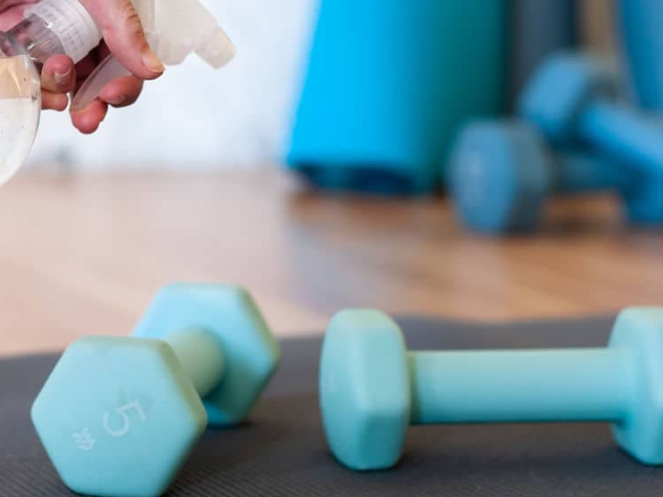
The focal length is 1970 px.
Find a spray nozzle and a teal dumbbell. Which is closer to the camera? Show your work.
Spray nozzle: pixel (151, 8), depth ≈ 93.2 cm
Teal dumbbell: pixel (154, 390), depth ≈ 82.9 cm
Compare the depths: 82.9 < 93.2
Answer: teal dumbbell
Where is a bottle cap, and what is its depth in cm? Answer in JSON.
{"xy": [68, 24], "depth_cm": 88.1}
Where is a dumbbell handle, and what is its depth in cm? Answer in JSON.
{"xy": [519, 385], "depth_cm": 89.1}
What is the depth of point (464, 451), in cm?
91.5
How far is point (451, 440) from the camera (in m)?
0.93
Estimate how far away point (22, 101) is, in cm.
89.6
